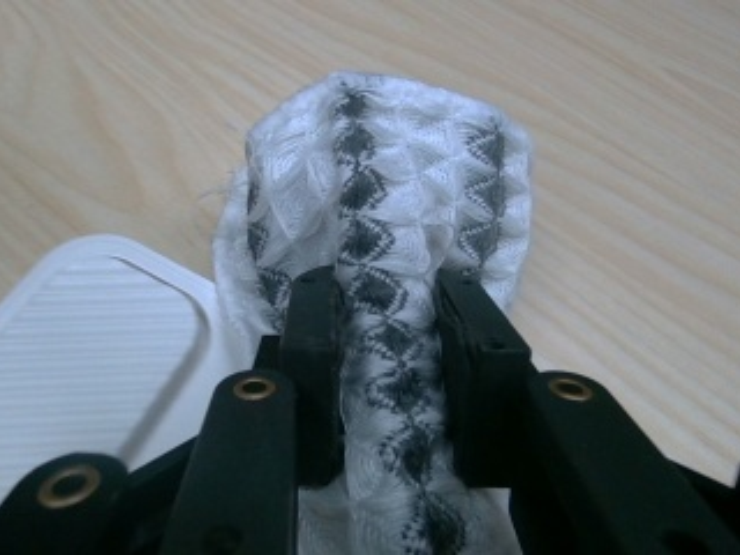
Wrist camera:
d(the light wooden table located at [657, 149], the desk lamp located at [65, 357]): 19.9 cm
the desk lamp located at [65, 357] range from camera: 12.0 cm
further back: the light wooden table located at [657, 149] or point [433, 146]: the light wooden table located at [657, 149]
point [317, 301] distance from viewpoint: 7.6 cm
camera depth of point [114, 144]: 15.3 cm
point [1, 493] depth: 10.4 cm
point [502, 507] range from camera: 8.0 cm
